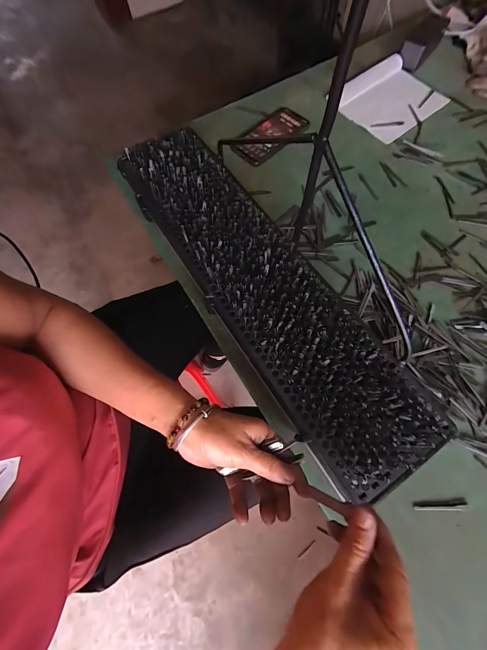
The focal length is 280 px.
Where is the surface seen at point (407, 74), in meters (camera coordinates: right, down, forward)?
(0.367, -0.558, 0.626)

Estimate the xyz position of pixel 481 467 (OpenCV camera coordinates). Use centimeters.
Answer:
(30.3, 18.1, 35.7)

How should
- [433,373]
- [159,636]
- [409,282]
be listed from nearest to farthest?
[433,373], [409,282], [159,636]

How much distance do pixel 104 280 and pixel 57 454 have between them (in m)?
1.118

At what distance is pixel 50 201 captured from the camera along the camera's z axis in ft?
4.818

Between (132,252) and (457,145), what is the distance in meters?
1.085

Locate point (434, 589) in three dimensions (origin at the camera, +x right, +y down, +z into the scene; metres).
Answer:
(0.210, 0.291, 0.308)

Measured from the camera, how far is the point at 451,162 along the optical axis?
54.4 centimetres

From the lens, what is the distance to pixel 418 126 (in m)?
0.581

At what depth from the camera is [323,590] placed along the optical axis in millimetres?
201

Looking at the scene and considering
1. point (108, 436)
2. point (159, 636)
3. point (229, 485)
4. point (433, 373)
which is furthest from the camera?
point (159, 636)

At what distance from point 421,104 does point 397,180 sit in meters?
0.234

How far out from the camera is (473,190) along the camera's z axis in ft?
1.686

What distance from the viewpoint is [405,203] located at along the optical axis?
0.510 metres

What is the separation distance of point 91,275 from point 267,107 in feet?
3.192

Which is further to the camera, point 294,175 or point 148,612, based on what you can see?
point 148,612

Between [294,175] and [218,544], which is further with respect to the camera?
[218,544]

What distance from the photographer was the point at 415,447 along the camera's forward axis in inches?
11.74

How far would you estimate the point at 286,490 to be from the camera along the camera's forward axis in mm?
285

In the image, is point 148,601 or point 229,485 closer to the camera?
point 229,485

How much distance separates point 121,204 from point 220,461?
4.532 ft

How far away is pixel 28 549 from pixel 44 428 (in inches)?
3.33

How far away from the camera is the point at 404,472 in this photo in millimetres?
296
